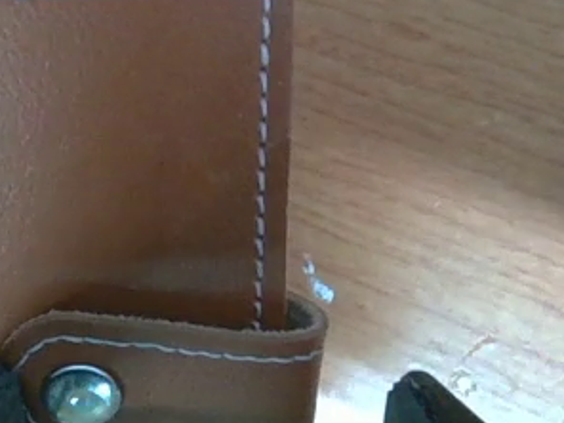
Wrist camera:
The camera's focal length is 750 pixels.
Which is the closer of the two, the surface at column 324, row 241 or the surface at column 273, row 288? Answer: surface at column 273, row 288
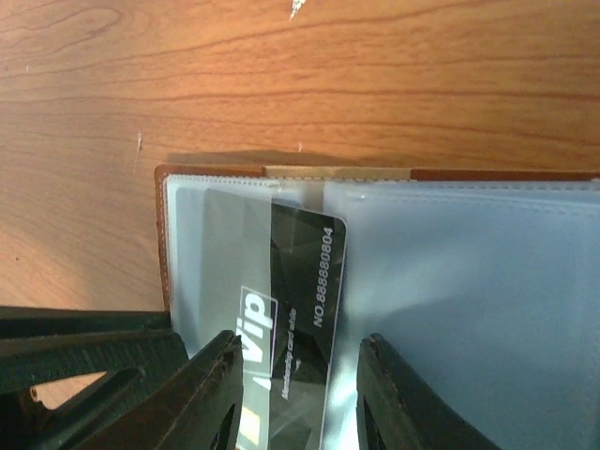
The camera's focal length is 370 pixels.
Which is the closer of the two, the surface at column 207, row 55 or the surface at column 584, row 224? Answer: surface at column 584, row 224
